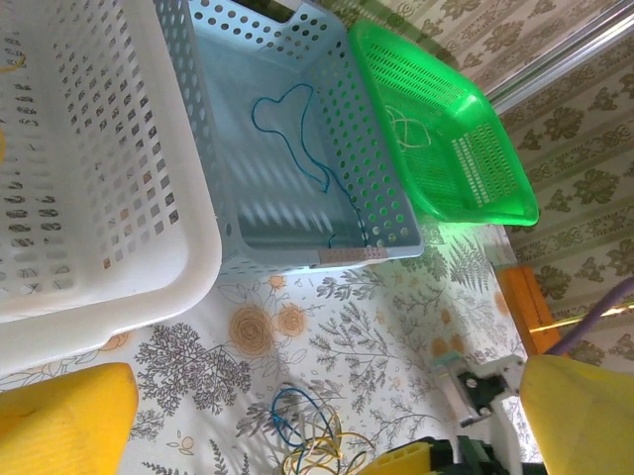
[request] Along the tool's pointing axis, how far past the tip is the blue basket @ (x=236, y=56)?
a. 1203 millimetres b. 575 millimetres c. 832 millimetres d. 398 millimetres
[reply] d. 398 millimetres
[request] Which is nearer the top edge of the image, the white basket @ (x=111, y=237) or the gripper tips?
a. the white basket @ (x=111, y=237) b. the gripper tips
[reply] a. the white basket @ (x=111, y=237)
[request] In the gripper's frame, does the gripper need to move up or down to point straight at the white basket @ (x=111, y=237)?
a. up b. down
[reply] b. down
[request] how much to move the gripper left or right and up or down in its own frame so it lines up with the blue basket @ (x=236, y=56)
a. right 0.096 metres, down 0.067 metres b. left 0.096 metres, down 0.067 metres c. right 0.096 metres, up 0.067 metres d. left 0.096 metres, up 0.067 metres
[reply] d. left 0.096 metres, up 0.067 metres
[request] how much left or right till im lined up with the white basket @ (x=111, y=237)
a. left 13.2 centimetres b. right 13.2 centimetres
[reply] a. left 13.2 centimetres
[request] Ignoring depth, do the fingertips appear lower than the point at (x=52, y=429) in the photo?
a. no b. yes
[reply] a. no
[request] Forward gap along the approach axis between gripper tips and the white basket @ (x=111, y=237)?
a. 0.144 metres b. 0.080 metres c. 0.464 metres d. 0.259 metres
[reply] a. 0.144 metres
